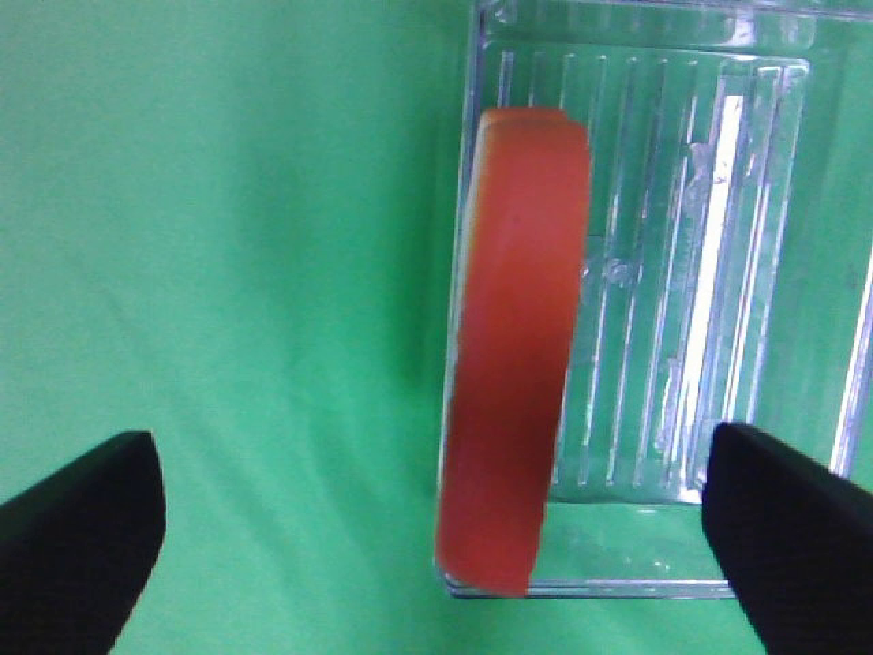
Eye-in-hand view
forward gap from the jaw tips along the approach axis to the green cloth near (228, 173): 13.3 cm
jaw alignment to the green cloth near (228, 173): left: 6.9 cm and up: 3.0 cm
